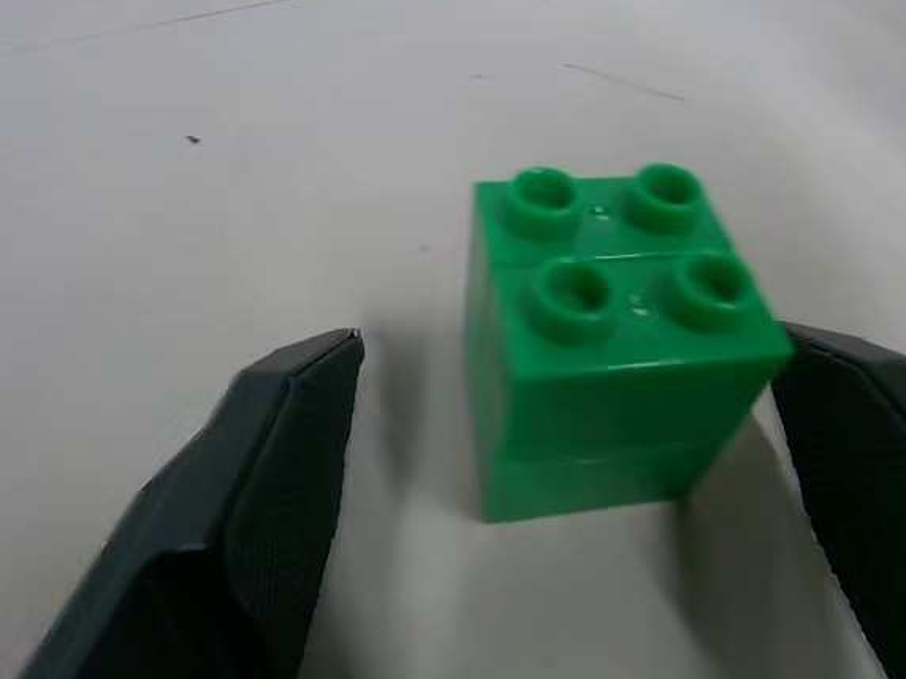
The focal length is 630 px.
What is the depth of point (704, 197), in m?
0.083
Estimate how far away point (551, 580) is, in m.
0.088
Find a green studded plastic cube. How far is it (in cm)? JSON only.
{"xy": [624, 344], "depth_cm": 7.1}
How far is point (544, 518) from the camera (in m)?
0.095
